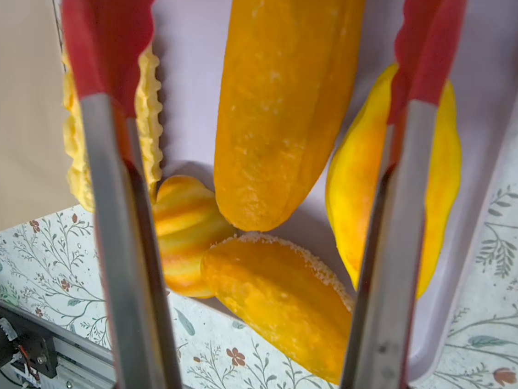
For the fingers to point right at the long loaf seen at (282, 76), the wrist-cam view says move up.
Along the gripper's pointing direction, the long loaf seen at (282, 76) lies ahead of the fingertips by 3 inches.
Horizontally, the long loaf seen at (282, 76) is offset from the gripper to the right.
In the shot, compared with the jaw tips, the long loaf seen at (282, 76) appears higher.
